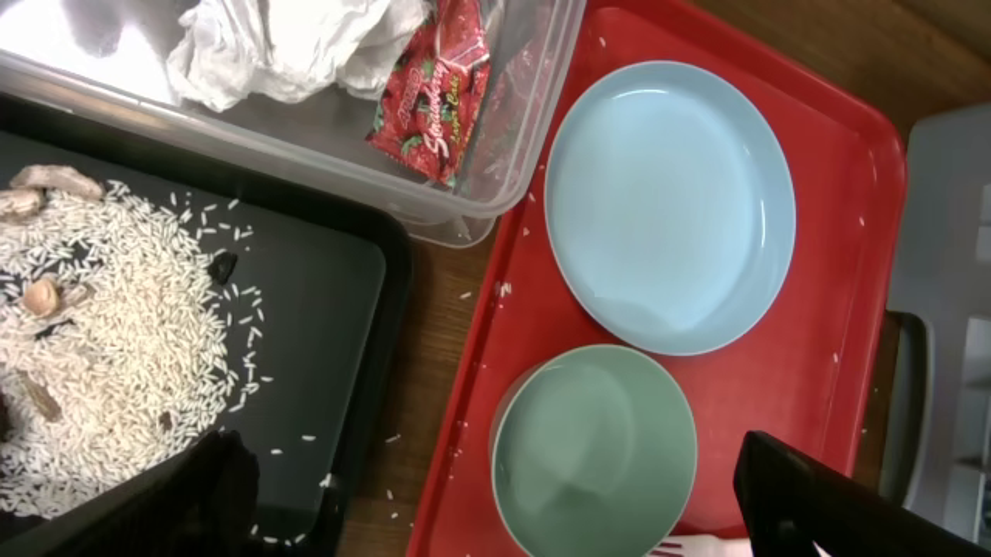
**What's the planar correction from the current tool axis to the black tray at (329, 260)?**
90 mm left, 36 mm down

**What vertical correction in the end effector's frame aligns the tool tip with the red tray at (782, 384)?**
151 mm down

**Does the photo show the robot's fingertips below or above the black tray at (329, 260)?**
below

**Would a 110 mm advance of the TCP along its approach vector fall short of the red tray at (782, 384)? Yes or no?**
yes

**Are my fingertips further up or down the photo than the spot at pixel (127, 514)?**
up

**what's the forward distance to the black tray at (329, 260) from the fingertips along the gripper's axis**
approximately 174 mm

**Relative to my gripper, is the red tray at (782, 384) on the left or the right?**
right

